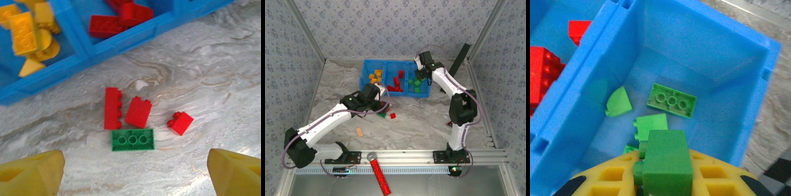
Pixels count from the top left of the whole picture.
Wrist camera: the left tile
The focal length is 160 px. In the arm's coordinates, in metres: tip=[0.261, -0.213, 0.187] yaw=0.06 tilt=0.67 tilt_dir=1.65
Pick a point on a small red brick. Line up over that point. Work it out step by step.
Small red brick: pixel (180, 123)
Going straight down, the gripper lands at: (136, 144)
Offset right in the image: about 0.065 m
Offset up in the image: about 0.031 m
Image right, in the arm's axes = (cos(yaw), sin(yaw)) = (cos(0.06), sin(0.06)) = (0.998, 0.060)
Image up, in the arm's axes = (-sin(yaw), cos(yaw)) = (-0.060, 0.998)
Move = offset right * image right + offset up * image up = 0.065 * (0.998, 0.060) + 0.031 * (-0.060, 0.998) = (0.063, 0.035) m
New position = tip + move = (0.261, -0.213) + (0.063, 0.035) = (0.324, -0.178) m
Length of the move = sqrt(0.063^2 + 0.035^2) = 0.072 m
Already lined up (within 0.02 m)? 0.072 >= 0.02, so no
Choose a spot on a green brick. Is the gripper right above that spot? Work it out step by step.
Green brick: pixel (132, 139)
Going straight down, the gripper lands at: (136, 144)
Offset right in the image: about -0.006 m
Offset up in the image: about 0.007 m
Image right, in the arm's axes = (cos(yaw), sin(yaw)) = (cos(0.06), sin(0.06)) = (0.998, 0.060)
Image up, in the arm's axes = (-sin(yaw), cos(yaw)) = (-0.060, 0.998)
Move = offset right * image right + offset up * image up = -0.006 * (0.998, 0.060) + 0.007 * (-0.060, 0.998) = (-0.006, 0.007) m
New position = tip + move = (0.261, -0.213) + (-0.006, 0.007) = (0.255, -0.206) m
Length of the move = sqrt((-0.006)^2 + 0.007^2) = 0.009 m
Lined up (within 0.02 m)? 0.009 < 0.02, so yes
